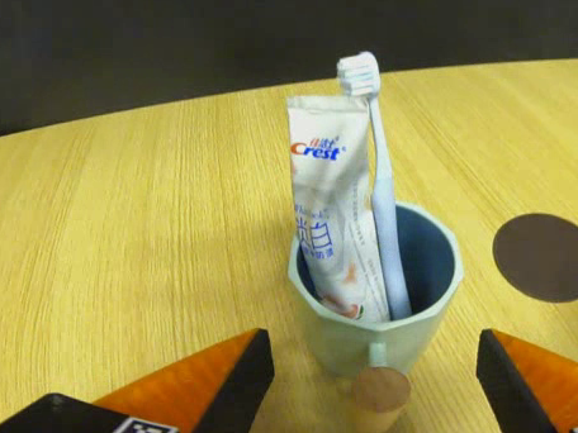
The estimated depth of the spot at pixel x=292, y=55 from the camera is 17.6 in.
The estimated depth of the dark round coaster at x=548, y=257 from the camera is 11.3 in.
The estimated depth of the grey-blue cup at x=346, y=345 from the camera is 7.4 in.
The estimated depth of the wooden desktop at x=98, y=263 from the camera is 13.1 in.
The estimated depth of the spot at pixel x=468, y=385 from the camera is 9.1 in.
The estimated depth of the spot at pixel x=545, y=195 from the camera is 13.3 in.
